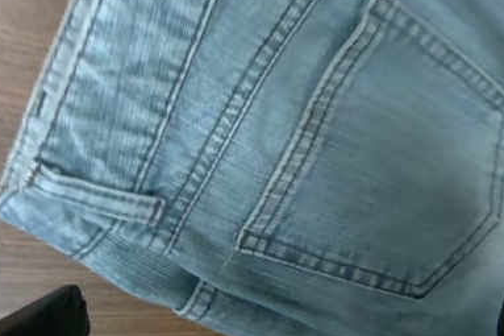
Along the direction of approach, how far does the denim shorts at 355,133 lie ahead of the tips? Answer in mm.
approx. 117 millimeters
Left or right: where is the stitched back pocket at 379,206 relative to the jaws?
right
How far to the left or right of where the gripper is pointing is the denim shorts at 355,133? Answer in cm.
right by 2.9 centimeters
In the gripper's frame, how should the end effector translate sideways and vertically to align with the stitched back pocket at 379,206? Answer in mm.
right by 42 millimeters, down by 44 millimeters
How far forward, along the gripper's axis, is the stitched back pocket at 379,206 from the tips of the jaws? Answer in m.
approx. 0.111 meters
